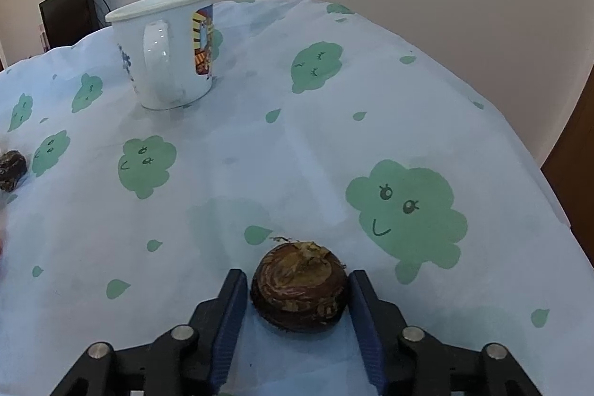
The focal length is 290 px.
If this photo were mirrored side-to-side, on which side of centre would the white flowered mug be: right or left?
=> Right.
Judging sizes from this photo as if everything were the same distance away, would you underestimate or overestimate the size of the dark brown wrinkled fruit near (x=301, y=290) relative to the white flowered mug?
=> Overestimate.
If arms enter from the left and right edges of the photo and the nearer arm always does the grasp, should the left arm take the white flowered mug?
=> Yes.
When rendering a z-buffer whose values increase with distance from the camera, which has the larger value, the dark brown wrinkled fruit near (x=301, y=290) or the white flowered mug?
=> The white flowered mug.
